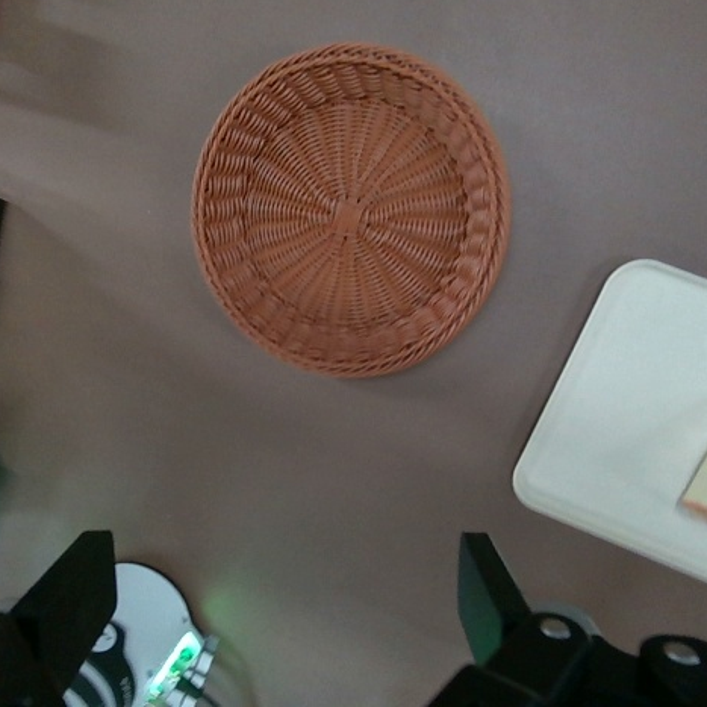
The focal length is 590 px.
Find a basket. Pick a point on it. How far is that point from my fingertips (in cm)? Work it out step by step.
Where the fingertips would meet: at (292, 539), depth ≈ 16.3 cm
Basket: at (353, 191), depth ≈ 56.1 cm
Ahead = object depth - fingertip depth = 56.1 - 16.3 = 39.8 cm
Right of the fingertips ≈ 2.9 cm
Down from the fingertips ≈ -20.5 cm
Straight-line distance = √(ahead² + right² + down²) = √(39.8² + 2.9² + (-20.5)²) = 44.9 cm
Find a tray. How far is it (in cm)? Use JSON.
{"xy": [672, 344], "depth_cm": 54.2}
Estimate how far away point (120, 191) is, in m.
0.628
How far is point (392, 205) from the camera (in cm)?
55.6
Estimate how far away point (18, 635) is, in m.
0.106
